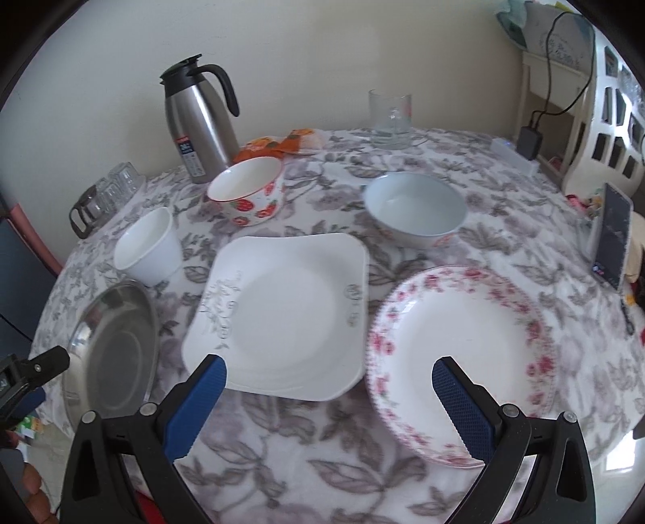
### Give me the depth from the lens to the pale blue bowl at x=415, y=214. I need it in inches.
Maybe 10.5 inches.

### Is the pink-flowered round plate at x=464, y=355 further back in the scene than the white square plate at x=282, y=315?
no

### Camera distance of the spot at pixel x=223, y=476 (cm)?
It's 15.5 centimetres away.

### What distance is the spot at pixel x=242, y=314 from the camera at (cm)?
Around 24.4 centimetres.

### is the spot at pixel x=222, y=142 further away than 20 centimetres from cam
yes

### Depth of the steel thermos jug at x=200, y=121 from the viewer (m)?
Approximately 0.347 metres.

